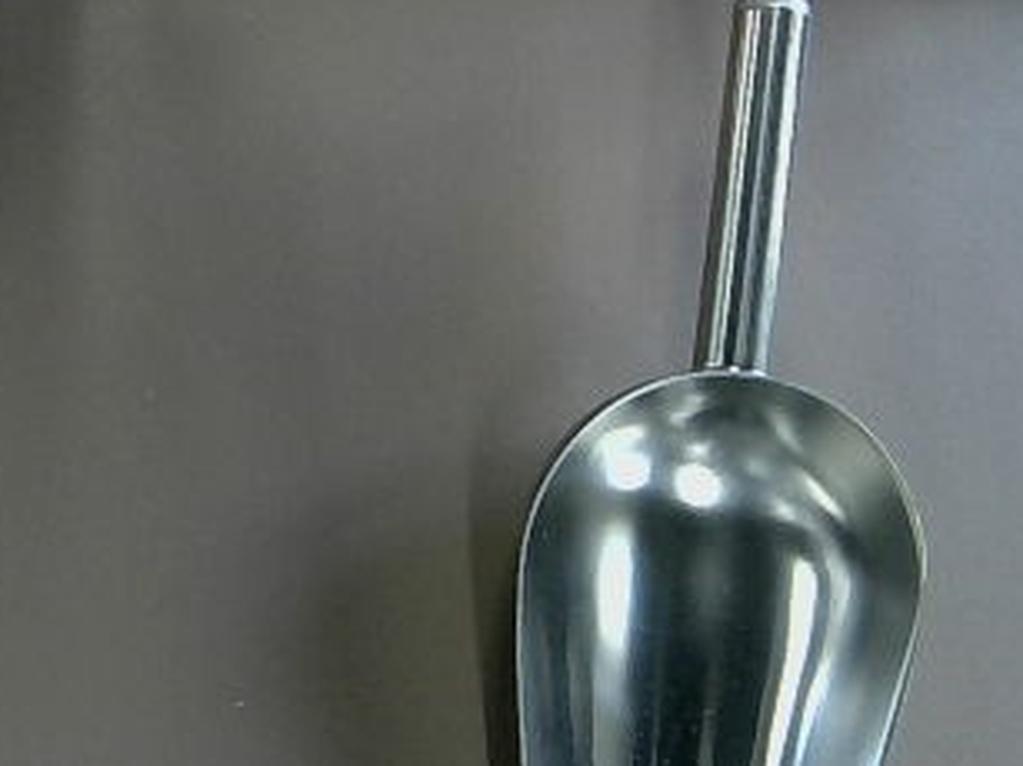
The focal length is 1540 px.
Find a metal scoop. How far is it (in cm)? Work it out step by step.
Position in the image: (721, 561)
Edge pixels: (538, 497), (908, 497)
Apparent span = 908 - 538 = 370 px
Physical span ≈ 8.6 cm
Distance from the camera = focal length × physical span / apparent span = 1540 × 8.6 / 370 = 35.8 cm
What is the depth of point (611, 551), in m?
0.367
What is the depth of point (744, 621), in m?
0.367
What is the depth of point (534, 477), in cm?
39.3
